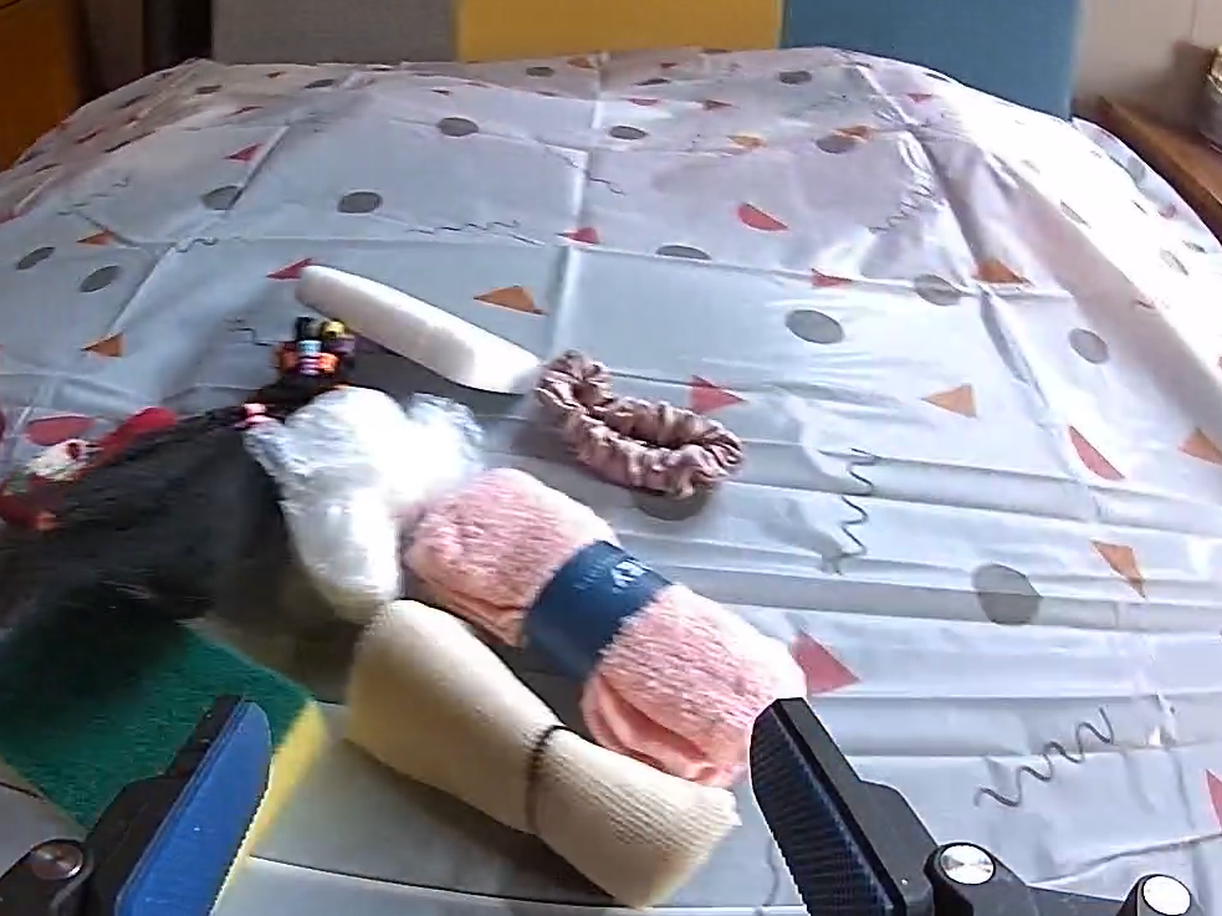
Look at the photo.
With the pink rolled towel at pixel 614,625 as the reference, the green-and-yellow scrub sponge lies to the left in the picture.
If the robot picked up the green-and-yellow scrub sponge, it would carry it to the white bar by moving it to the right in the frame.
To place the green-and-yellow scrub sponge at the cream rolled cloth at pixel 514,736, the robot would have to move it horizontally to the right in the image.
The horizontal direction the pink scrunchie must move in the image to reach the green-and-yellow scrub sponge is left.
